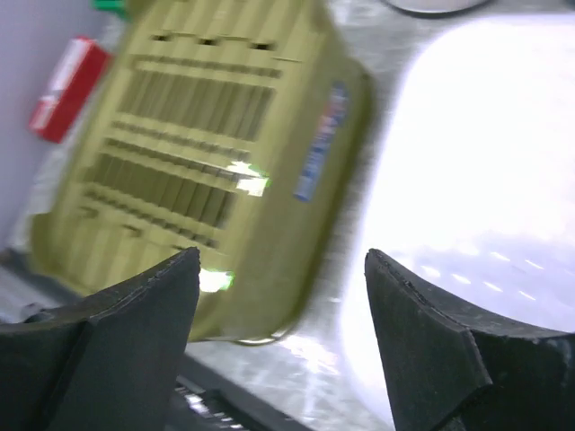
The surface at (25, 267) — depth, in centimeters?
59.7 centimeters

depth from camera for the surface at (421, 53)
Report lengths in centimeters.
27.1 centimeters

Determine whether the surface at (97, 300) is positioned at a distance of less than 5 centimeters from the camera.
nope

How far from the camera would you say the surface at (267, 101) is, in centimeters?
30.0 centimeters

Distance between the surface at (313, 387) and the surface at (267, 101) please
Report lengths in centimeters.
29.7 centimeters

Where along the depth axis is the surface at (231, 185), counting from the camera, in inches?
11.6 inches

